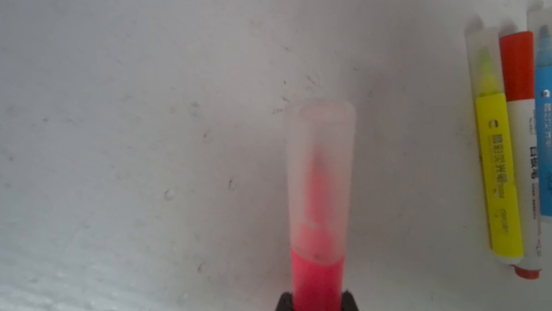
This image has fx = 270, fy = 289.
Along whichever side is longest, how long is the yellow pen at pixel <481, 41>? No need to be exact. Don't use digits.

Thirteen centimetres

How far is the blue pen at pixel <543, 19> from the translucent pen cap at pixel <486, 76>? No need to be exact. Don't use digits.

Seven centimetres

How long would the translucent pen cap at pixel <486, 76> be if I held it up to a ruler? No need to be exact. Don't use digits.

Four centimetres

